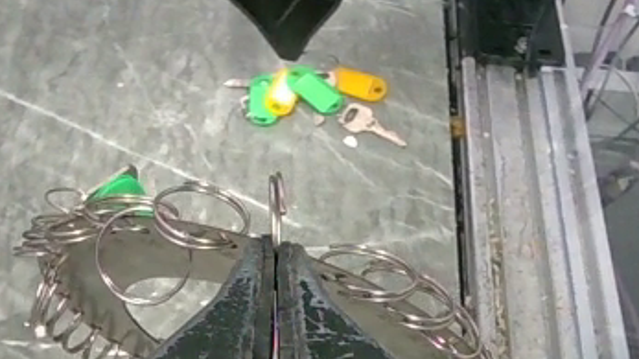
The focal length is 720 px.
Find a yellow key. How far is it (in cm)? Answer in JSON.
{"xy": [354, 83], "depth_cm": 55.0}
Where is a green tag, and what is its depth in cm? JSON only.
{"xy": [310, 85], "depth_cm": 54.3}
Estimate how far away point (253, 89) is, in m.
0.543
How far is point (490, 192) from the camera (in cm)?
50.3
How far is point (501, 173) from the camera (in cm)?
50.9
